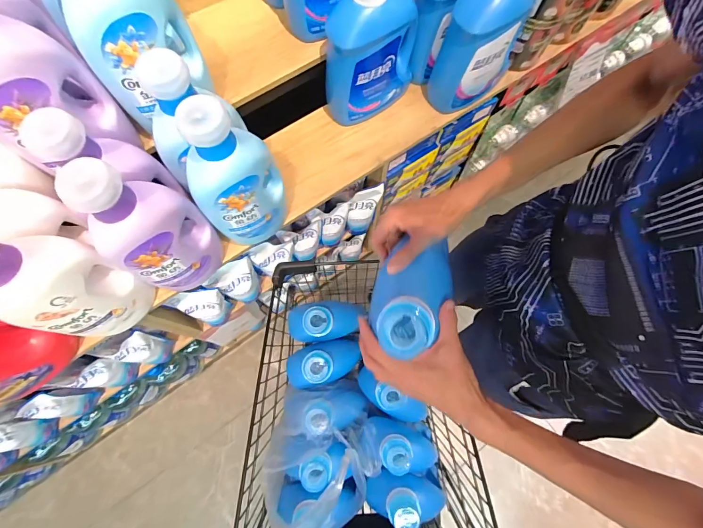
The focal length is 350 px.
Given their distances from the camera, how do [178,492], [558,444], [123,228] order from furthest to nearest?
[178,492] > [123,228] > [558,444]

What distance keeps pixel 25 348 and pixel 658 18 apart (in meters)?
1.863

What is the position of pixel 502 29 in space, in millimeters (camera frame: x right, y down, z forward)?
(272, -424, 634)

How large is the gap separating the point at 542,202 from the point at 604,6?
78.4 centimetres

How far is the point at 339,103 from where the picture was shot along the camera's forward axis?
76.2 centimetres

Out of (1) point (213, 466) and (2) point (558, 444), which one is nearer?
(2) point (558, 444)

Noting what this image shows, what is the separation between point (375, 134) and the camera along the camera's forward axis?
2.576 ft

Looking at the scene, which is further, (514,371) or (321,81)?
(321,81)

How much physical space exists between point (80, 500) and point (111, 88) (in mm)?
1432

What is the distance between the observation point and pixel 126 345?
2.631 ft

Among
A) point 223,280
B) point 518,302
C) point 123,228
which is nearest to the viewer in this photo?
point 518,302

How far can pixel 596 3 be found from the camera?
80.1 centimetres

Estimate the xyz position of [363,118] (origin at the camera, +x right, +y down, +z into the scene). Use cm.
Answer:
(2.6, -32.3, 78.0)

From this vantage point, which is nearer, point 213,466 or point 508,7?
point 508,7

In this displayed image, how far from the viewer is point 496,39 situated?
2.144ft

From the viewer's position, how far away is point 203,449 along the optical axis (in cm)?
129.2

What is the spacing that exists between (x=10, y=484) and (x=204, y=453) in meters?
0.532

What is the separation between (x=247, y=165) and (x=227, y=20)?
0.426 metres

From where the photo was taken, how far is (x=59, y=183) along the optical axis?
40.1cm

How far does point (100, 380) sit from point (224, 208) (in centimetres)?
59.6

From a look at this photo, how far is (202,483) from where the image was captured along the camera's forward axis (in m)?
1.254

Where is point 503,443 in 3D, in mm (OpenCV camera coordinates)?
(153, 181, 354)

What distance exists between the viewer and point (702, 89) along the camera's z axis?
0.762ft
